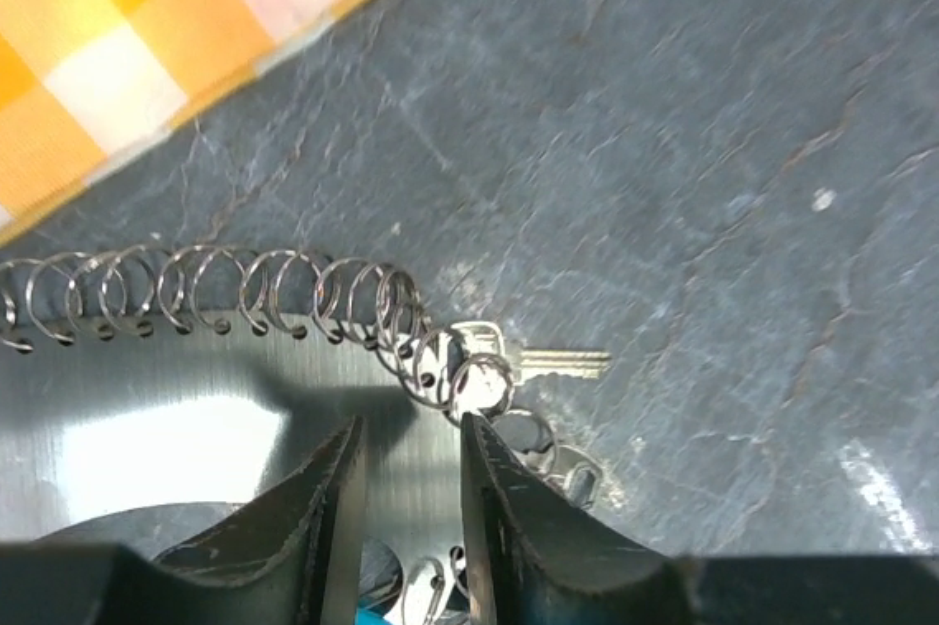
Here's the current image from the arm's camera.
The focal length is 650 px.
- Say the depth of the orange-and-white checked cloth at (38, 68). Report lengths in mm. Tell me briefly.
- 152 mm or so.
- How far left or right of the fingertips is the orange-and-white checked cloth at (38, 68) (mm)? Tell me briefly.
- Roughly 89 mm left.
